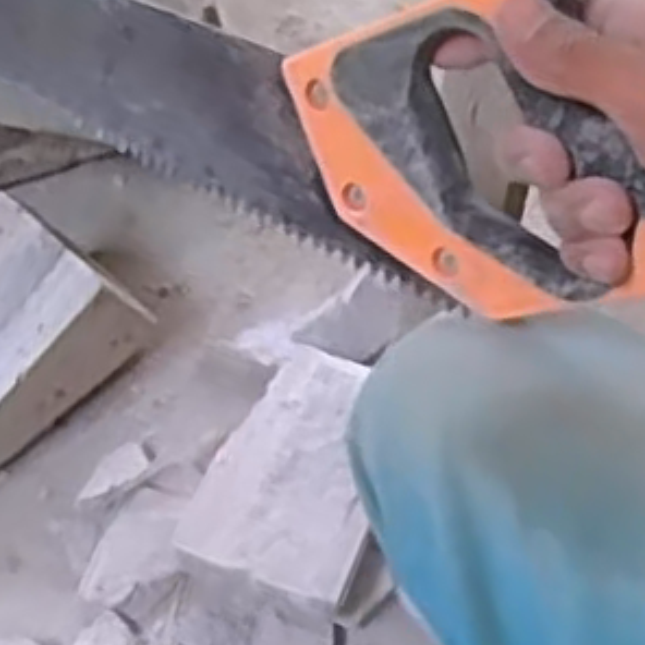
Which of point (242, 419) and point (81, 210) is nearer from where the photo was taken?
point (242, 419)

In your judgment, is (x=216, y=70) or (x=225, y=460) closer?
(x=216, y=70)

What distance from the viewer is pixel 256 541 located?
731 mm

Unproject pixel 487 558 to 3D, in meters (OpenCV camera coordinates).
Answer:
(0.054, 0.078, 0.429)

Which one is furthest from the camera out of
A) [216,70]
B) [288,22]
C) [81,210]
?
[288,22]

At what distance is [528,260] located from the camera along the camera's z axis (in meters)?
0.43

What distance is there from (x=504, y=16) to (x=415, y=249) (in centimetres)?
9.8

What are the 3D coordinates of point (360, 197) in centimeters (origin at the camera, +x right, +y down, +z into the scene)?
(1.4, -4.5, 45.9)

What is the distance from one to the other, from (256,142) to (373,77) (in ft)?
0.24

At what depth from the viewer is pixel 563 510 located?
0.42 meters

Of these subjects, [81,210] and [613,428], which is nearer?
[613,428]

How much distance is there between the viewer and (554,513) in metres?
0.42

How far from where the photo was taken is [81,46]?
536 mm

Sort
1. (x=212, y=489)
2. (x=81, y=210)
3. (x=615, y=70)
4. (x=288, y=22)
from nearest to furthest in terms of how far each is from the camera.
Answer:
(x=615, y=70) → (x=212, y=489) → (x=81, y=210) → (x=288, y=22)

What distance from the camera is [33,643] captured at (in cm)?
74.2

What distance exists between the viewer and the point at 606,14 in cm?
38.8

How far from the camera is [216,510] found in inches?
29.21

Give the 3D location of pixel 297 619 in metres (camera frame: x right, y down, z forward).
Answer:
(-0.013, 0.165, 0.734)

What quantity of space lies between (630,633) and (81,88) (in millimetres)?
311

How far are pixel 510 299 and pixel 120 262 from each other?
0.50 metres

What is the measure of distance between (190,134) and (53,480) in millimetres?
362

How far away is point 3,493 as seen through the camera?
80.9cm
